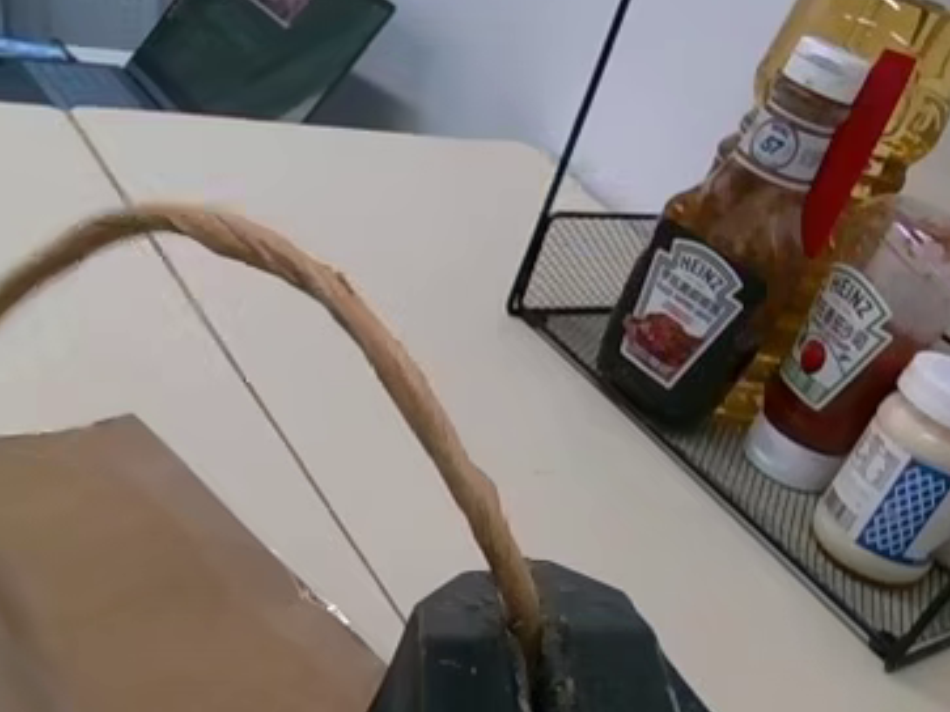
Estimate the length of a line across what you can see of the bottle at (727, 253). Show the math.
Actual span ≈ 18.4 cm
Endpoints: (632, 398), (855, 59)
Span in the image = √((855 - 632)² + (398 - 59)²) = 406 px
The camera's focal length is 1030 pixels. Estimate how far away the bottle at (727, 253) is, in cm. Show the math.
Distance from the camera = focal length × actual span / span in the image = 1030 × 18.4 / 406 = 46.7 cm
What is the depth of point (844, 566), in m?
0.479
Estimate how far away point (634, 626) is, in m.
0.079
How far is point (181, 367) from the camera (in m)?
0.463
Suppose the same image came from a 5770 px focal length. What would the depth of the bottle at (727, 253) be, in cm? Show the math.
Distance from the camera = focal length × actual span / span in the image = 5770 × 18.4 / 406 = 261.5 cm
